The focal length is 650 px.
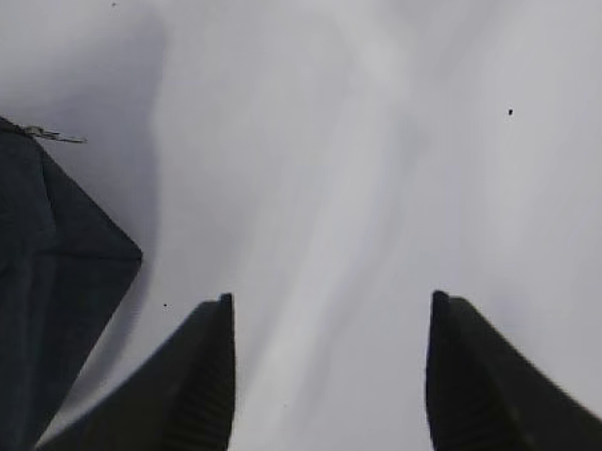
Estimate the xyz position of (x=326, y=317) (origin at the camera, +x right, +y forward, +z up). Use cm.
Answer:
(1.5, 37.5, -5.3)

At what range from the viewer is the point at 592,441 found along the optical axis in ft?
0.242

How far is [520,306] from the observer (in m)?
0.379

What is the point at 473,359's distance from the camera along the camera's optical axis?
9.3cm

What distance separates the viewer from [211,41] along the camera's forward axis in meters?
0.384

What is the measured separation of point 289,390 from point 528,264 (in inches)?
6.18

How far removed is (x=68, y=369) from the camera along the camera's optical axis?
33.6 centimetres

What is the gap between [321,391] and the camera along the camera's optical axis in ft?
1.217

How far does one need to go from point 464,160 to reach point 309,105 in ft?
0.320

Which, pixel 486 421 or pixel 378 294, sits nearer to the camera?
pixel 486 421

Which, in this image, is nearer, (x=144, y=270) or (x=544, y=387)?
(x=544, y=387)

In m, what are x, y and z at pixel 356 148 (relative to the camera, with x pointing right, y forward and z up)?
(0.033, 0.383, 0.046)

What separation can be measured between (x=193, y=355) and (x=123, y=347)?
0.291m

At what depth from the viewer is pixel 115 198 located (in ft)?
1.234

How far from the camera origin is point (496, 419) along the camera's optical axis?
3.20 inches

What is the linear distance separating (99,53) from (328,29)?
133mm

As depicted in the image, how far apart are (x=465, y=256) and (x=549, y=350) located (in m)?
0.073

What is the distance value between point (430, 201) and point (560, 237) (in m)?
0.080

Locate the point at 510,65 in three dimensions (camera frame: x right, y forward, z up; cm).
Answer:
(12.8, 39.0, 9.7)

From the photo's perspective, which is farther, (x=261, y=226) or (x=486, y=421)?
(x=261, y=226)

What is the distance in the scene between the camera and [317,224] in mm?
379
